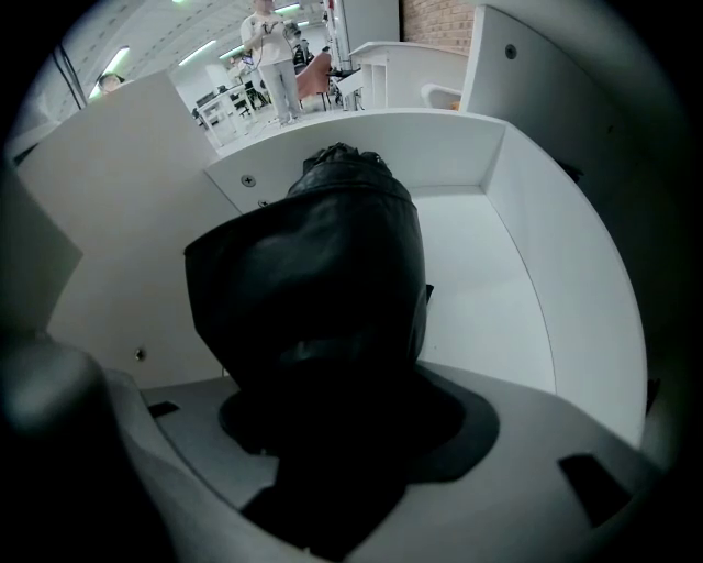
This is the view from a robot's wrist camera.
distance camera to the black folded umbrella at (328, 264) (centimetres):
6.3
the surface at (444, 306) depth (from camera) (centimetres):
11.5
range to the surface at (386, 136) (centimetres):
11.1
